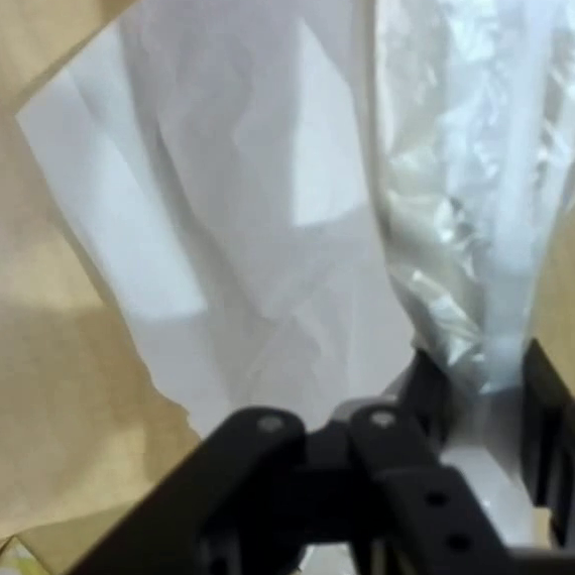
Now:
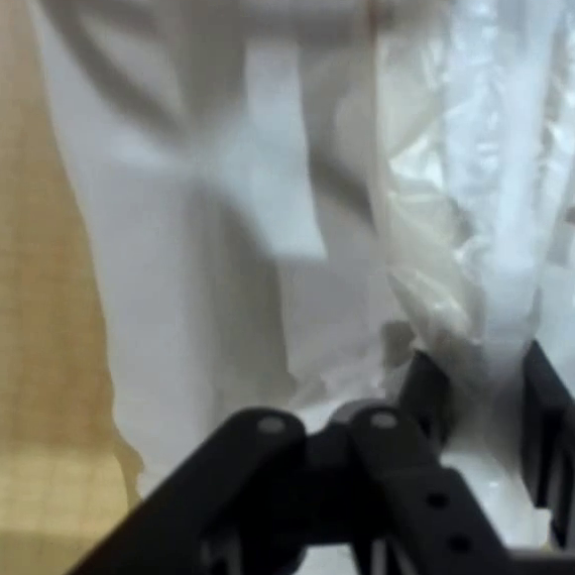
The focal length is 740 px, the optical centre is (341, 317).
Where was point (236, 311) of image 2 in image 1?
[223, 287]
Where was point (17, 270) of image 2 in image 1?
[80, 318]
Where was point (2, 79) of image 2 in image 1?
[25, 205]
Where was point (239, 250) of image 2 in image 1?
[207, 248]
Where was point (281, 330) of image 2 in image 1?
[257, 288]
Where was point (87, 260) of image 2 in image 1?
[119, 294]
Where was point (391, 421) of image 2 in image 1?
on the gripper
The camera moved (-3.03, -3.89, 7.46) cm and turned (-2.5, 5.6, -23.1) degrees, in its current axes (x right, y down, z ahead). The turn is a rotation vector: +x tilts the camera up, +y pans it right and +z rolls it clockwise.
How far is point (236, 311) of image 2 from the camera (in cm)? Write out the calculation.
In image 1: (223, 287)
Lens distortion: small
Without the rotation = (223, 287) rotated by (2.5, -5.6, 23.1) degrees = (177, 195)
Parallax in y = 195 - 311 = -116 px
Pixels from centre = 195 - 317 = -122 px
Depth = (focal length * move down - pixels from centre * move ahead) / parallax = (740 * (-3.89) - (-122) * 7.46) / (-116) = (-2878.6 - (-910.12)) / (-116) = -1968.48 / (-116) = 17.0 cm
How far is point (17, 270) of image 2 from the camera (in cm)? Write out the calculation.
In image 1: (80, 318)
Lens distortion: small
Without the rotation = (80, 318) rotated by (2.5, -5.6, 23.1) degrees = (25, 164)
Parallax in y = 164 - 270 = -106 px
Pixels from centre = 164 - 317 = -153 px
Depth = (focal length * move down - pixels from centre * move ahead) / parallax = (740 * (-3.89) - (-153) * 7.46) / (-106) = (-2878.6 - (-1141.38)) / (-106) = -1737.22 / (-106) = 16.4 cm
